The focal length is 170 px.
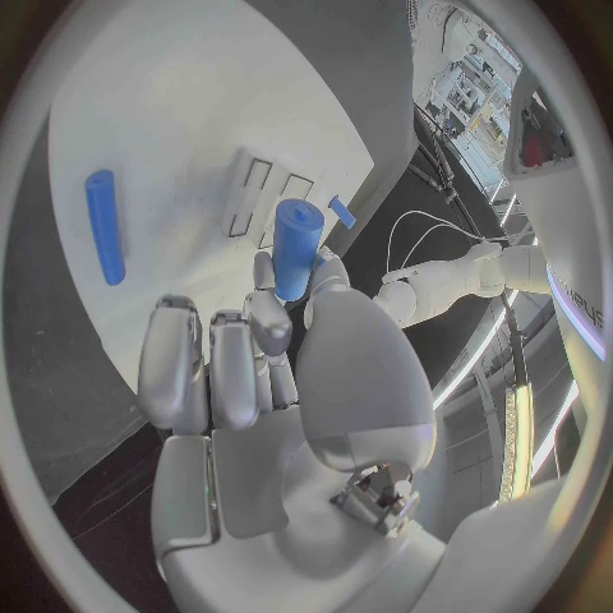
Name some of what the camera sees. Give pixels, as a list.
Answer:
- blue peg (102, 224)
- blue cylinder (295, 249)

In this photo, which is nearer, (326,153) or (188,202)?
(188,202)

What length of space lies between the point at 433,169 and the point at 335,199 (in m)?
0.62

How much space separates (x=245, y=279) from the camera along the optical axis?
222 millimetres

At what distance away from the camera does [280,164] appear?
0.13 m

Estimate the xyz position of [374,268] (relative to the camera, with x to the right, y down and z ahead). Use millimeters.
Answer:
(341, -138, 741)

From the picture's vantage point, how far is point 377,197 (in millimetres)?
471

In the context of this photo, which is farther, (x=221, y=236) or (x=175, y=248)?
(x=221, y=236)

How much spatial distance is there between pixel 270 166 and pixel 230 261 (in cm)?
9.1

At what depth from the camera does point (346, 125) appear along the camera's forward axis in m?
0.14

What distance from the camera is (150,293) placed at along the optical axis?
0.349 feet

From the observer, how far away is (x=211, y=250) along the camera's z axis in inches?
5.43

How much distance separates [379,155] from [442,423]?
2934 mm

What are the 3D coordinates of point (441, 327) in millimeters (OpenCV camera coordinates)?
(854, 103, 839)

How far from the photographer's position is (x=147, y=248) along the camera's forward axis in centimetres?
8.4

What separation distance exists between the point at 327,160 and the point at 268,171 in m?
0.10

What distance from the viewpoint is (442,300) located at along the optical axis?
312mm

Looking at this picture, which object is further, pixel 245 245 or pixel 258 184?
pixel 245 245
